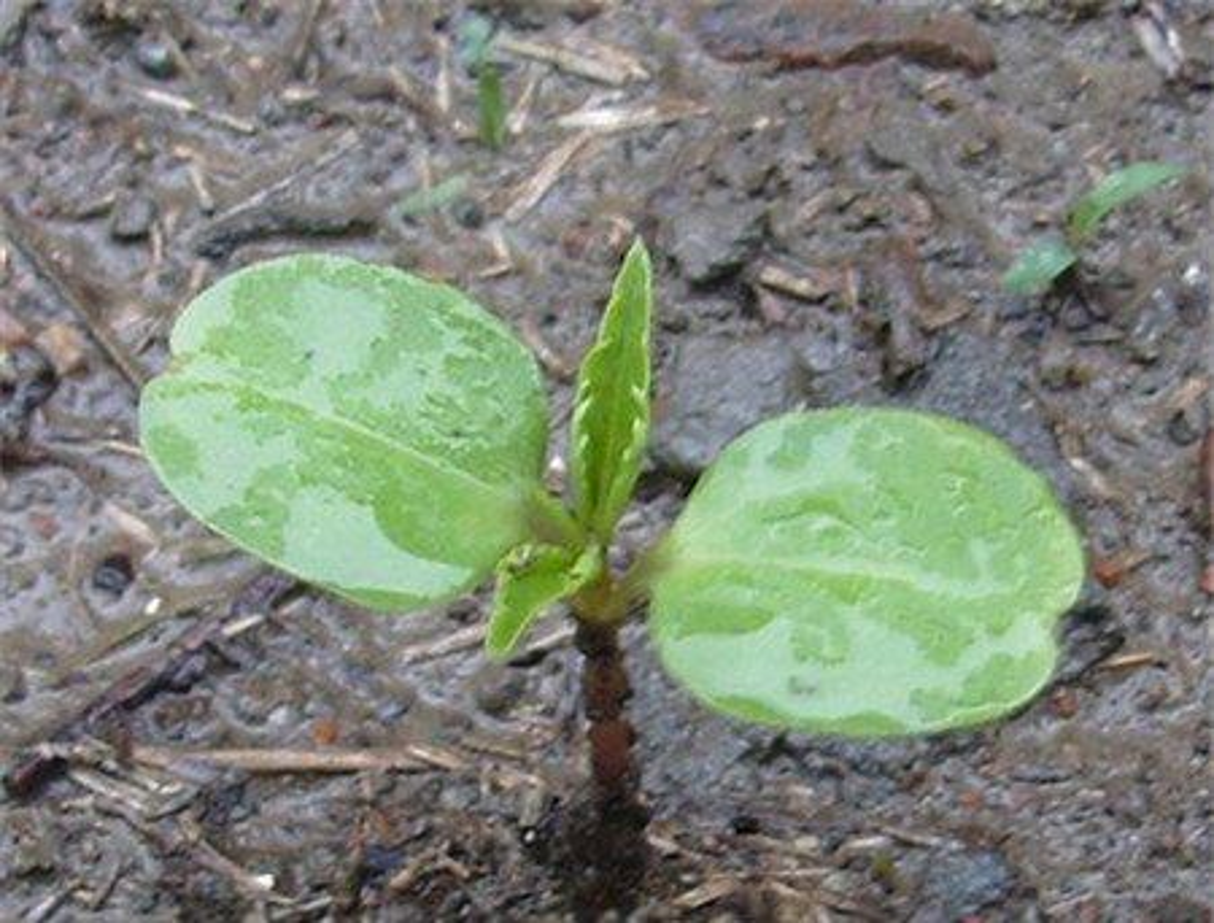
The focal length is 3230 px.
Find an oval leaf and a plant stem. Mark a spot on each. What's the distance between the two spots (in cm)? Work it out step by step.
Oval leaf: pixel (867, 576), depth ~ 17.0 cm
Plant stem: pixel (608, 713), depth ~ 18.7 cm
Difference in the image plane ~ 1.6 cm
Depth difference = 18.7 - 17.0 = 1.7 cm
Distance = sqrt(difference in the image plane**2 + depth difference**2) = sqrt(1.6**2 + 1.7**2) = 2.3 cm
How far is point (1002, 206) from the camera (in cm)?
22.7
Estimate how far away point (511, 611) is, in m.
0.170
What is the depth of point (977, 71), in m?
0.234
